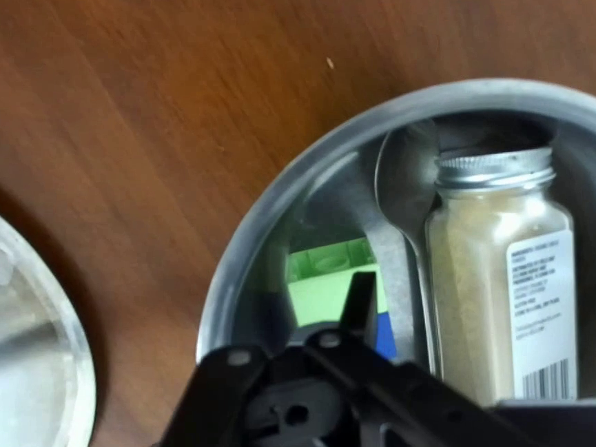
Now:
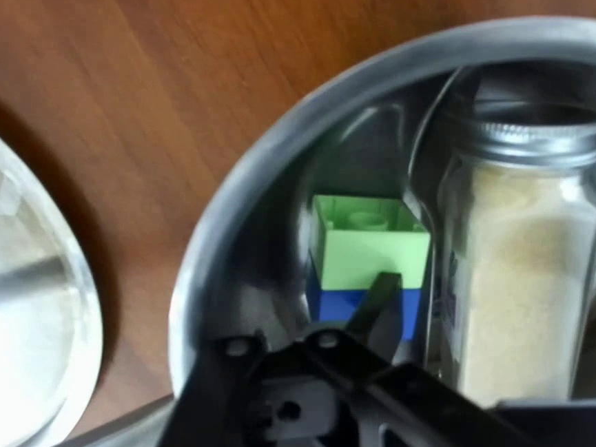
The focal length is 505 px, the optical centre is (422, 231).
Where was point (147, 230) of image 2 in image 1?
[134, 286]
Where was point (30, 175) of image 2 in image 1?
[25, 245]
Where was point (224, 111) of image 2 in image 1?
[203, 173]
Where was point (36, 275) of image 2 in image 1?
[28, 340]
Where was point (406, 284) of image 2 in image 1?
[379, 308]
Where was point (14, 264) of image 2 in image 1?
[8, 331]
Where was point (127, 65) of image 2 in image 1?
[114, 140]
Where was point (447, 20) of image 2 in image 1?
[393, 83]
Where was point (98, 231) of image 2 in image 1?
[88, 291]
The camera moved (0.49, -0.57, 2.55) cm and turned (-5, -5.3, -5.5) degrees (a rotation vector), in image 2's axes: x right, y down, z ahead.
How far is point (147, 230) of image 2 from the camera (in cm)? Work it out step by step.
In image 1: (134, 286)
Lens distortion: small
Without the rotation = (134, 286) rotated by (5, 5.3, 5.5) degrees = (192, 216)
Shift in x = 192 − 147 = 45 px
Pixels from centre = 192 − 422 = -230 px
Depth = (focal length × move right − pixels from centre × move ahead) / shift = (505 × 0.49 − (-230) × 2.55) / 45 = (247.45 − (-586.5)) / 45 = 833.95 / 45 = 18.5 cm
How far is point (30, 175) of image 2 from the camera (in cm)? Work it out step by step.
In image 1: (25, 245)
Lens distortion: small
Without the rotation = (25, 245) rotated by (5, 5.3, 5.5) degrees = (97, 168)
Shift in x = 97 − 30 = 67 px
Pixels from centre = 97 − 422 = -325 px
Depth = (focal length × move right − pixels from centre × move ahead) / shift = (505 × 0.49 − (-325) × 2.55) / 67 = (247.45 − (-828.75)) / 67 = 1076.2 / 67 = 16.1 cm
